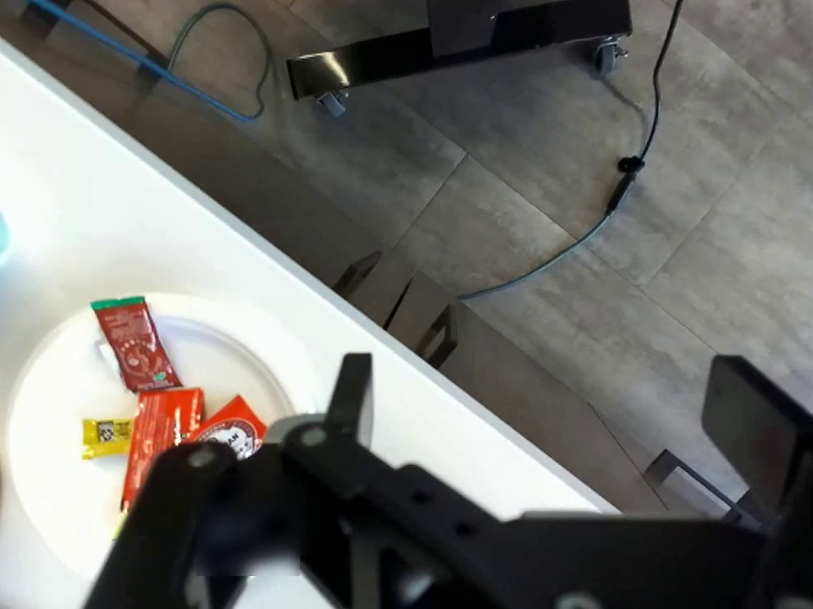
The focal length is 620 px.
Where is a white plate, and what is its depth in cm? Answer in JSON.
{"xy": [234, 349], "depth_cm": 43.3}
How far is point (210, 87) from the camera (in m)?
1.246
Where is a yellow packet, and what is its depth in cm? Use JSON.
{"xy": [106, 434], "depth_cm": 44.2}
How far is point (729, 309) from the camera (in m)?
1.274
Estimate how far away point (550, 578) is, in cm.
7.3
